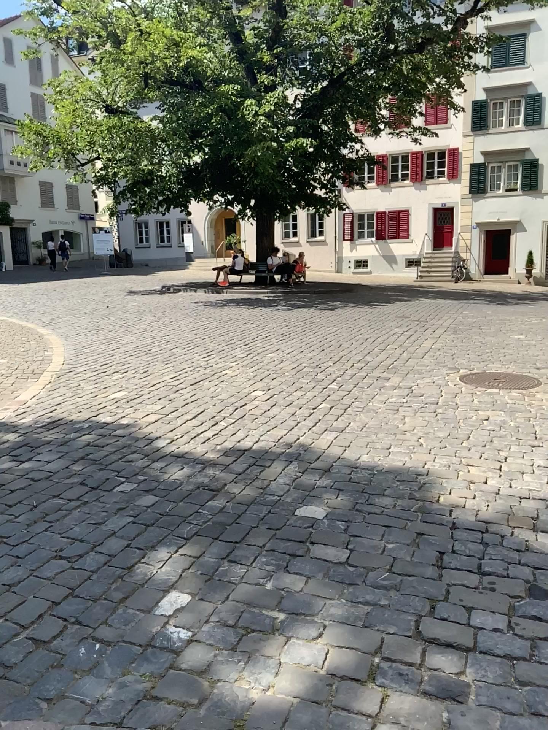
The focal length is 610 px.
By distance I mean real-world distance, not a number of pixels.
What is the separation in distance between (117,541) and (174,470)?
971 mm

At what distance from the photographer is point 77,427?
4.90 m

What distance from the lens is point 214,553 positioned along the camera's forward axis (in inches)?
115

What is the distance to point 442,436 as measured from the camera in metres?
4.50

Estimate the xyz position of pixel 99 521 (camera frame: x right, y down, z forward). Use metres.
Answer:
(-0.94, 0.86, 3.27)

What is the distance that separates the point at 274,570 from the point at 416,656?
0.78 meters

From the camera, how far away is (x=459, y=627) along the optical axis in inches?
92.0

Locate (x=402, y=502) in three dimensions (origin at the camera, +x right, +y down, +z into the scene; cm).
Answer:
(72, 79, 346)

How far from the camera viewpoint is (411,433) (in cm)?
457

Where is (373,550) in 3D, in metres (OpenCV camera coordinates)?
(0.47, 0.90, 2.93)

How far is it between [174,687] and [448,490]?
6.87 ft

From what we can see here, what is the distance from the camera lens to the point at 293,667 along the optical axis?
2137mm

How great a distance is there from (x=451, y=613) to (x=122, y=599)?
1354 millimetres

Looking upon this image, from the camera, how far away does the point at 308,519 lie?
328 centimetres

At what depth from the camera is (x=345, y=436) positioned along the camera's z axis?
457 centimetres

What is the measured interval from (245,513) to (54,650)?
51.1 inches

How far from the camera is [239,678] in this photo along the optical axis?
2082 mm
